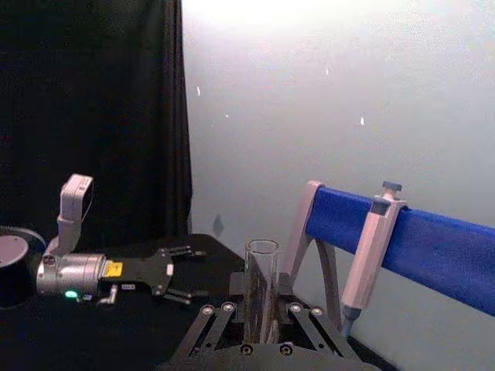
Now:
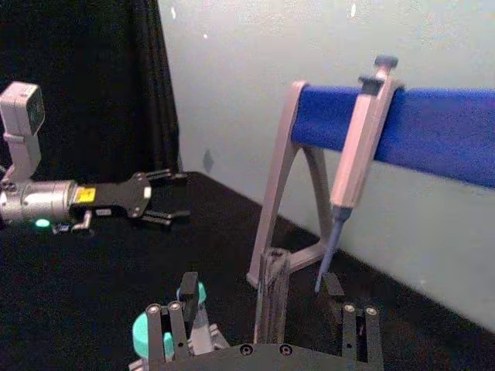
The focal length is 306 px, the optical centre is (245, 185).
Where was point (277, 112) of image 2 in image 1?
[289, 194]
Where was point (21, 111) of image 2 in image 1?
[77, 201]
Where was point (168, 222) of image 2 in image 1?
[188, 301]
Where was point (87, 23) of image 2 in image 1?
[121, 96]
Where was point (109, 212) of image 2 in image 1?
[133, 287]
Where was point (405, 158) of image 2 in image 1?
[409, 270]
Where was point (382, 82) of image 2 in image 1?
[389, 204]
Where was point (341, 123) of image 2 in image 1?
[351, 227]
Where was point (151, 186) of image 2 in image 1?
[173, 263]
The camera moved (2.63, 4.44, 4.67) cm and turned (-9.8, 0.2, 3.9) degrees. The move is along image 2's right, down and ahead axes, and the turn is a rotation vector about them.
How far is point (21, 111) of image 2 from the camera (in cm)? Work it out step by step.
Match in image 1: (77, 201)
Lens distortion: small
With the camera's turn undone = (77, 201) rotated by (9.8, -0.2, -3.9) degrees = (75, 160)
Disparity in x = 75 - 21 = 54 px
Pixels from centre = 75 - 245 = -170 px
Depth = (focal length × move right - pixels from centre × move ahead) / disparity = (306 × 2.63 - (-170) × 4.67) / 54 = (804.78 - (-793.9)) / 54 = 1598.68 / 54 = 29.6 cm
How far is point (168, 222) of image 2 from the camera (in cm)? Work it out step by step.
Match in image 1: (188, 301)
Lens distortion: small
With the camera's turn undone = (188, 301) rotated by (9.8, -0.2, -3.9) degrees = (196, 248)
Disparity in x = 196 - 168 = 28 px
Pixels from centre = 196 - 245 = -49 px
Depth = (focal length × move right - pixels from centre × move ahead) / disparity = (306 × 2.63 - (-49) × 4.67) / 28 = (804.78 - (-228.83)) / 28 = 1033.61 / 28 = 36.9 cm
